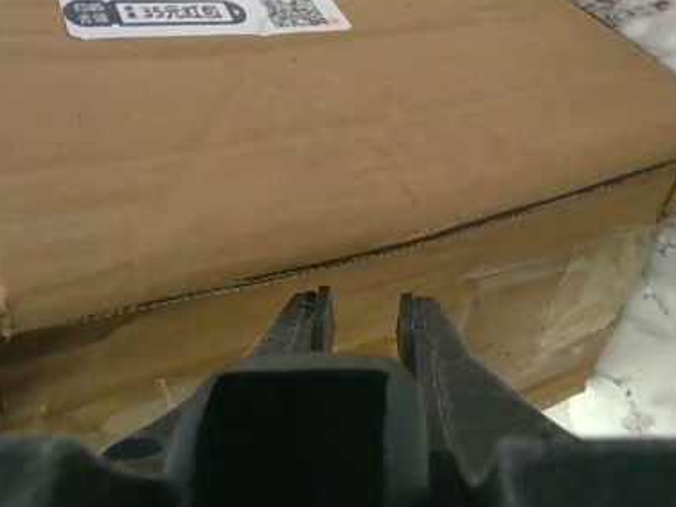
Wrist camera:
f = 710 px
The spot at (x=639, y=157) appears at a camera distance of 0.188 metres.
The depth of the spot at (x=222, y=180) is 0.157 metres.
Measured from the camera, the spot at (x=54, y=177) is 0.150 metres away.
The actual distance between the spot at (x=225, y=349) and the spot at (x=222, y=180) is close to 0.037 metres.
